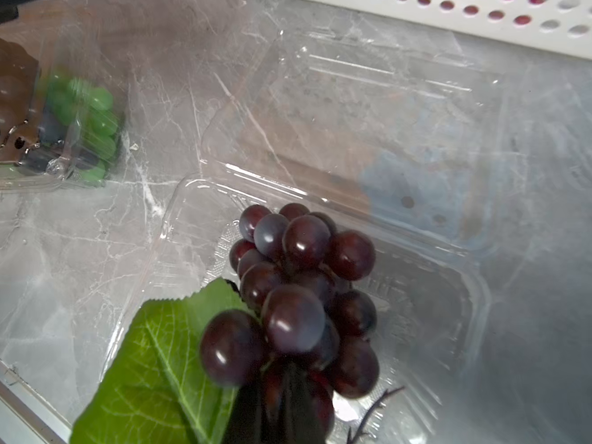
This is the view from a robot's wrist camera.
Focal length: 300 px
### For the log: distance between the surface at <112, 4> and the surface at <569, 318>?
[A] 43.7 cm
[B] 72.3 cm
[A] 43.7 cm

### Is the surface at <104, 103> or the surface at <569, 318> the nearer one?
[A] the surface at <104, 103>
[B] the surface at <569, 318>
[B] the surface at <569, 318>

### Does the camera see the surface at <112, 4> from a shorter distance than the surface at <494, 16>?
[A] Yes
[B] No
[B] No

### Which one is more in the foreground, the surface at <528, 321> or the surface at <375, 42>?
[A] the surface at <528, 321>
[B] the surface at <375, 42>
[A] the surface at <528, 321>

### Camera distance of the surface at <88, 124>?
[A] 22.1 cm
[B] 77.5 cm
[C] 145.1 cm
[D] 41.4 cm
[A] 22.1 cm

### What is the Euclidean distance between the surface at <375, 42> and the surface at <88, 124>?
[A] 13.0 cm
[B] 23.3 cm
[B] 23.3 cm

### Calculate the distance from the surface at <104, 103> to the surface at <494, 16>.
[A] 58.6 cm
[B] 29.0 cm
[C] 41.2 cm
[B] 29.0 cm

